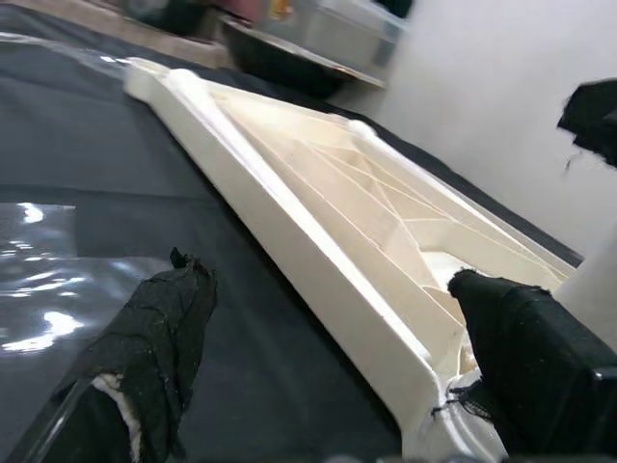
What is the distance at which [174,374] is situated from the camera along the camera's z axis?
0.234 ft

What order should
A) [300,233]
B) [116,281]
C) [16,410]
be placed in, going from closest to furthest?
[16,410]
[116,281]
[300,233]

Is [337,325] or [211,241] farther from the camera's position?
[211,241]

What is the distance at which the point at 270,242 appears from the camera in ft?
0.788

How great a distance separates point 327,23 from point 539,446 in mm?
818

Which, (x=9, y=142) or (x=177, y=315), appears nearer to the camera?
(x=177, y=315)

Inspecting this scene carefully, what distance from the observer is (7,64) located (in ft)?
1.120

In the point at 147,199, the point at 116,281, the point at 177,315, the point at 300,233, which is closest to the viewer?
the point at 177,315

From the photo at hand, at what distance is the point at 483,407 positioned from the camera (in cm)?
8.2

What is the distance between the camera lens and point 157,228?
22.7cm

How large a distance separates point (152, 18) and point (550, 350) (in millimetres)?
1022

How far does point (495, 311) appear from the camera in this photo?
0.281 feet

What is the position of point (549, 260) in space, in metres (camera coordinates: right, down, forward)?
(0.195, 0.025, 0.324)

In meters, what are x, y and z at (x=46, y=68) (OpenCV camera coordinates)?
(-0.253, -0.155, 0.370)

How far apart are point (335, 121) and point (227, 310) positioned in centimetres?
39.3

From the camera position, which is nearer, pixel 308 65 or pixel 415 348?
pixel 415 348

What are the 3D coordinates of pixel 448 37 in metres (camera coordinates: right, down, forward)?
(0.284, -0.407, 0.820)

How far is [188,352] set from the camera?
0.078 meters

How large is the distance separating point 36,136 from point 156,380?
263 mm

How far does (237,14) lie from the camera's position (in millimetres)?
945

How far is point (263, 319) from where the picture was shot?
195 mm

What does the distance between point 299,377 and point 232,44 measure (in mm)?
808

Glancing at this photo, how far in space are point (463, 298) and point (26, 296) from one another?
15.7 cm
